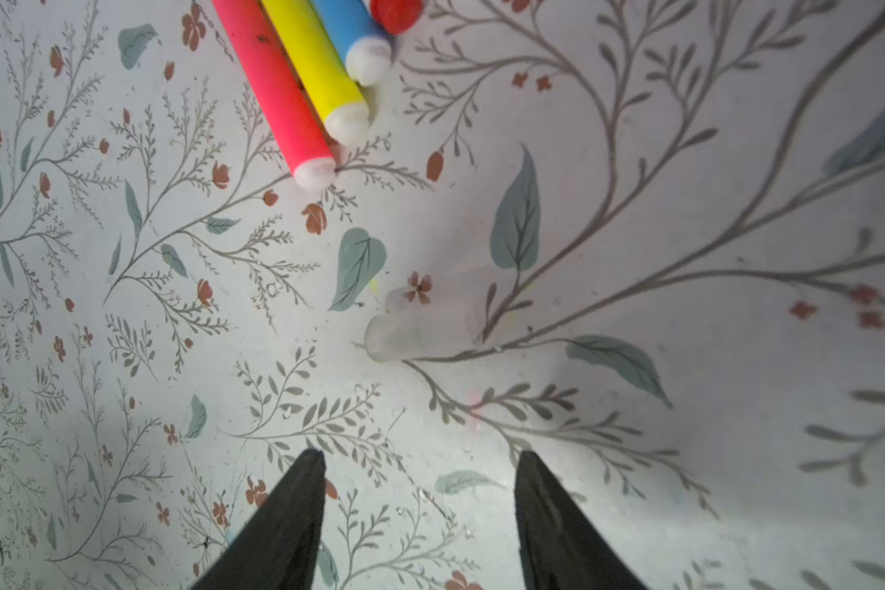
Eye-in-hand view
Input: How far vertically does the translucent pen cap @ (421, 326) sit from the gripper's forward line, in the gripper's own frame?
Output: Estimate: 0.015m up.
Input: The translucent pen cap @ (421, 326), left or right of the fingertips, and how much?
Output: From here, 0.002m right.
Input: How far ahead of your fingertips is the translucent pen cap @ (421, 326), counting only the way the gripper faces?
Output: Approx. 0.039m.
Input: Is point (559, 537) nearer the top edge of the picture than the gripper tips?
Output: No.
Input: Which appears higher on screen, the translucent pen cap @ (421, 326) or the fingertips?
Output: In the picture, the translucent pen cap @ (421, 326) appears higher than the fingertips.
